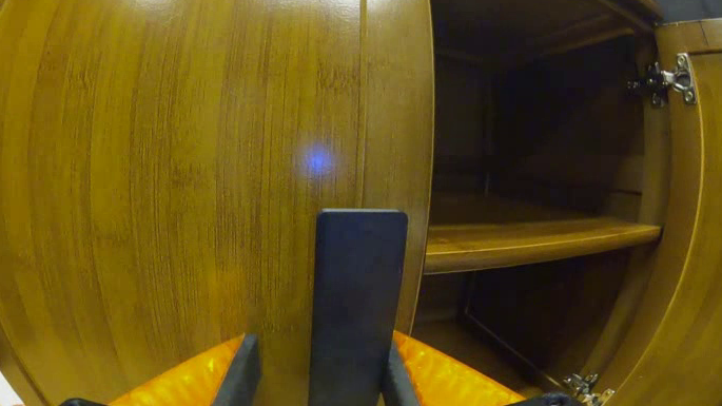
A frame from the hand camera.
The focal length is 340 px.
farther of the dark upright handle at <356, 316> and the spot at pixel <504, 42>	the spot at pixel <504, 42>
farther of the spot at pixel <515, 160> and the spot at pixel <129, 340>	the spot at pixel <515, 160>
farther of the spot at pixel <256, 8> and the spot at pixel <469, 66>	the spot at pixel <469, 66>
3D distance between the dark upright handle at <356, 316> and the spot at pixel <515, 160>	44cm
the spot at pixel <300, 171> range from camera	14cm
